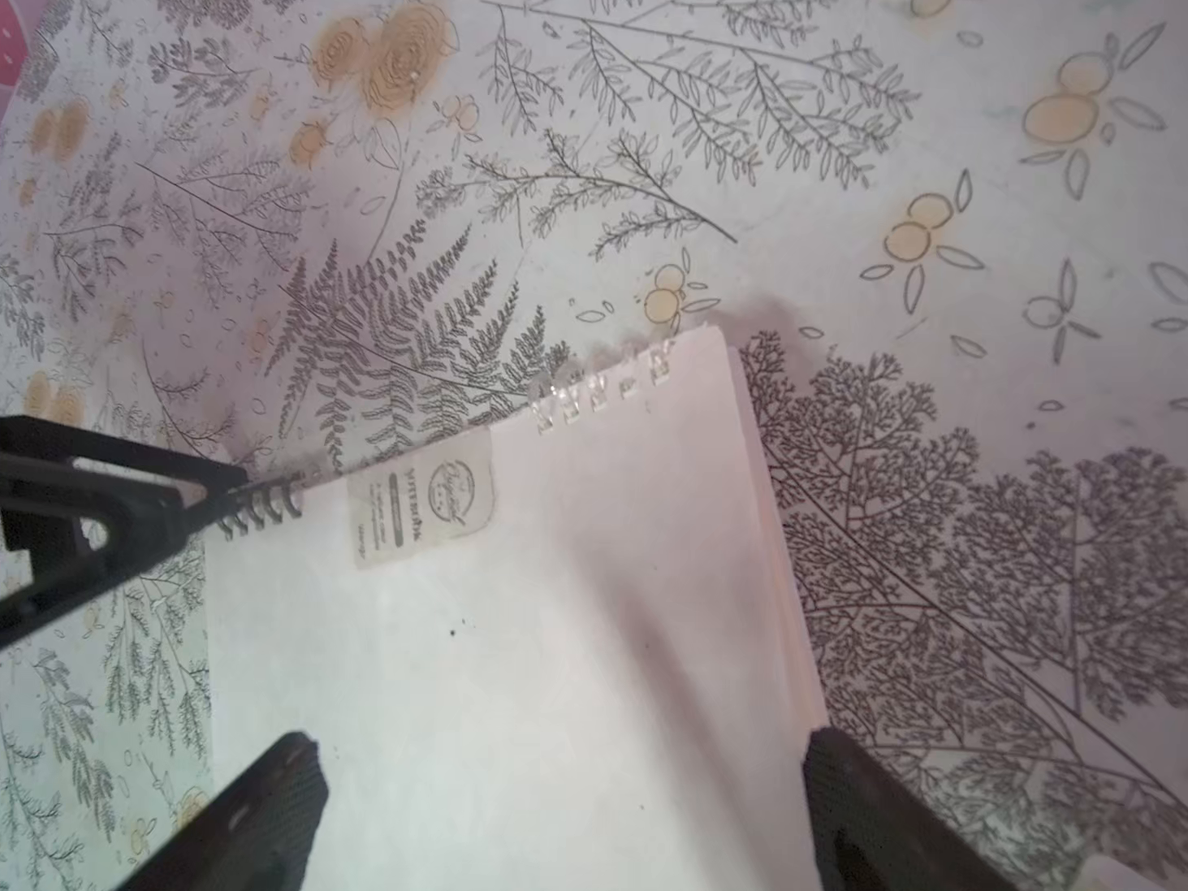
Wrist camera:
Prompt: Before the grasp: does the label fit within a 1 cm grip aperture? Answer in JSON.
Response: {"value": false}

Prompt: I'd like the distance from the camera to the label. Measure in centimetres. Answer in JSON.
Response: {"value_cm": 18.4}

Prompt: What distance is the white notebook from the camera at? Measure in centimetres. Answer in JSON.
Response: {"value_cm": 15.1}

